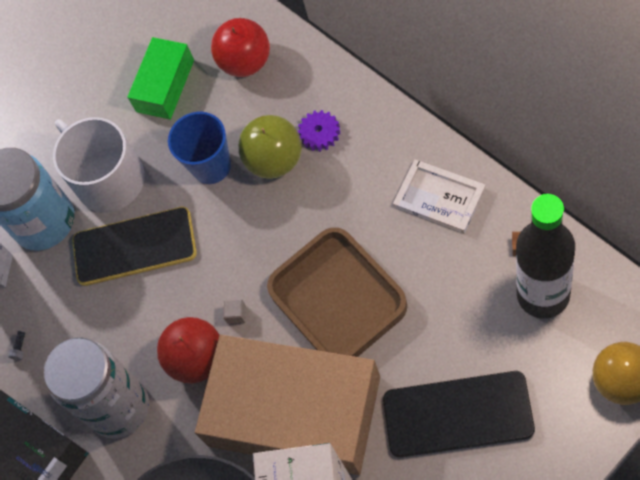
Could you check which is nearer to the camera, the mug near (95,159) or pixel (445,421)? Tell me briefly. Answer: Pixel (445,421).
Where along the depth axis is the bolt near (17,347), counting from the camera? Tell me briefly. Answer: Estimated at 4.7 ft.
If you measured straight from the gear near (322,136) to the mug near (95,159) with a ruler, what would you get? Tell me briefly. Answer: Around 1.0 ft.
distance from camera to the tray near (337,294)? Tell me briefly. Answer: 4.6 ft or so.
